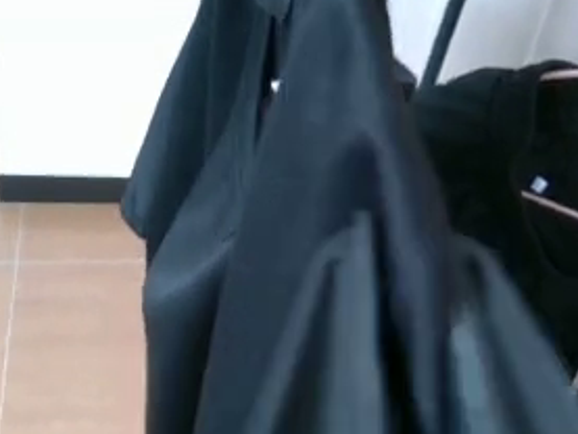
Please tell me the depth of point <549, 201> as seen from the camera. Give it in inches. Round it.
21
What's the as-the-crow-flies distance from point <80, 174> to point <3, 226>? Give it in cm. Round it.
27
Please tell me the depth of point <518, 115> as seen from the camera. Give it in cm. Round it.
50
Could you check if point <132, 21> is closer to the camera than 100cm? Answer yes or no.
no
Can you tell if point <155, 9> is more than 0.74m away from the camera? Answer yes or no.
yes
